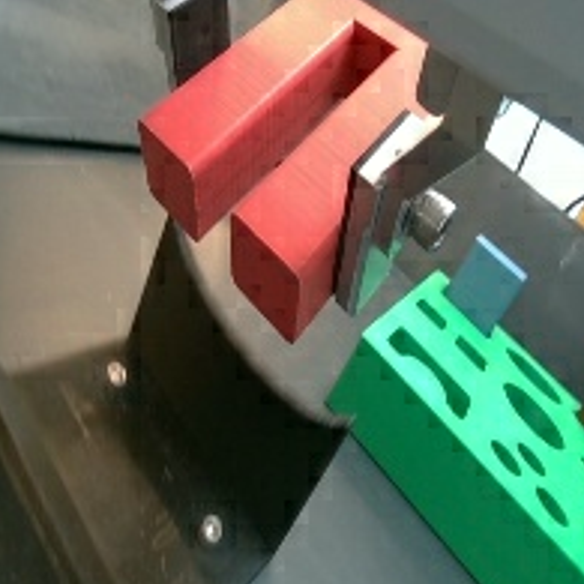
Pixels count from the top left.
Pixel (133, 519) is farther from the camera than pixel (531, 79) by thirteen centimetres.
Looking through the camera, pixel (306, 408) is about twenty centimetres away.
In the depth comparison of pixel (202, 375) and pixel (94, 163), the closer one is pixel (202, 375).
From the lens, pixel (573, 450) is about thirty-eight centimetres away.
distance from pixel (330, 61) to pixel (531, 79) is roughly ten centimetres
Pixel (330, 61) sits sixteen centimetres from the camera.
